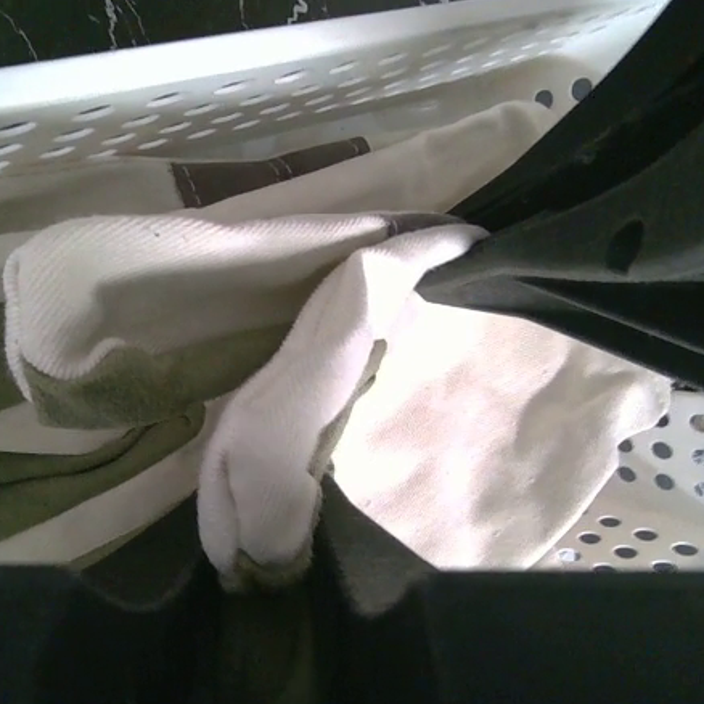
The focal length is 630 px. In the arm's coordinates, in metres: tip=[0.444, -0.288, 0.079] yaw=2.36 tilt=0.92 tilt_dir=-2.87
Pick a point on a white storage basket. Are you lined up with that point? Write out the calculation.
White storage basket: pixel (245, 95)
Going straight down, the gripper lands at: (207, 442)
Gap right in the image: about -0.003 m
Gap up in the image: about 0.086 m
Image right, in the arm's axes = (cos(yaw), sin(yaw)) = (cos(2.36), sin(2.36)) = (-0.710, 0.704)
Image up, in the arm's axes = (-sin(yaw), cos(yaw)) = (-0.704, -0.710)
Move = gap right * image right + gap up * image up = -0.003 * (-0.710, 0.704) + 0.086 * (-0.704, -0.710) = (-0.058, -0.063) m
New position = tip + move = (0.444, -0.288) + (-0.058, -0.063) = (0.386, -0.351) m
Distance to move = sqrt((-0.058)^2 + (-0.063)^2) = 0.086 m
Lined up (within 0.02 m)? 0.086 >= 0.02, so no
